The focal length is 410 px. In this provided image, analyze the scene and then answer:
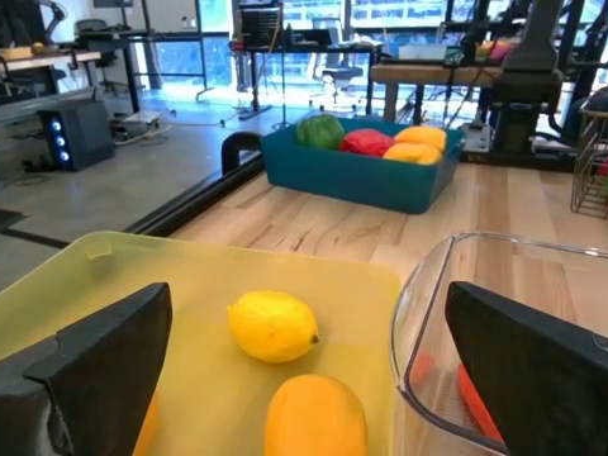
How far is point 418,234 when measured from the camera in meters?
0.47

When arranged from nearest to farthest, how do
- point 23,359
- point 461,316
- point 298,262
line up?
point 23,359
point 461,316
point 298,262

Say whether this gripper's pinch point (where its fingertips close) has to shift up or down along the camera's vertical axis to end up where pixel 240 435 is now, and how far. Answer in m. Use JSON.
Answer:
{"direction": "down", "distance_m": 0.105}

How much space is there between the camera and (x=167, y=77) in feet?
17.25

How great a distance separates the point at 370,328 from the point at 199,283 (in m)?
0.14

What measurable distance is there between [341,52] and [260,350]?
15.011ft

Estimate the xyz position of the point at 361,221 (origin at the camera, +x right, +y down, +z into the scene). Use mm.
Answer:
(68, -8, 505)

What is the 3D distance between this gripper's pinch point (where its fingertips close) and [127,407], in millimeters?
50

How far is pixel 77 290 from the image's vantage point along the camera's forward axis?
32.6cm

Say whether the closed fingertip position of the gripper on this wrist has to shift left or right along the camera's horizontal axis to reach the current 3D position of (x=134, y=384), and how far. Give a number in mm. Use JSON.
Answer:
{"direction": "left", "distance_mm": 36}

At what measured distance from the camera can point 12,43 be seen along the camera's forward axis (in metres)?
2.99

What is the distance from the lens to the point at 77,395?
0.06 metres

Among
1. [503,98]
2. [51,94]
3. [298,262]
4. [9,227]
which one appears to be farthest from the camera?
[51,94]

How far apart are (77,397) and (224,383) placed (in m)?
0.23

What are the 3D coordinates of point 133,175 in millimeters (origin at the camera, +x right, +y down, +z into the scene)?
(-1330, -410, 3099)

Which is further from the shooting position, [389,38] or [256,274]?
[389,38]

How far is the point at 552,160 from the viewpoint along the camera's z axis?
0.65 m

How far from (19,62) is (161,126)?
1647 mm

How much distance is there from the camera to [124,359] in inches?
3.05

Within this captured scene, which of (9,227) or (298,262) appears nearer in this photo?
(298,262)

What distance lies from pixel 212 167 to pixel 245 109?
200.5cm

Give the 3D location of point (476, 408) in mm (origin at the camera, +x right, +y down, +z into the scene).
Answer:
(104, 109, 254)

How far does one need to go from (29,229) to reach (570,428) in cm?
276.0

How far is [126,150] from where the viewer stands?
11.932 feet

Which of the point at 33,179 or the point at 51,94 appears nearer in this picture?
the point at 33,179

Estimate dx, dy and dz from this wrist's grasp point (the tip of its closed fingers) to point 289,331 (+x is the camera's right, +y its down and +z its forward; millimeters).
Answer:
(-11, 48, 162)

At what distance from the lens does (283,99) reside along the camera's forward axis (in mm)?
4951
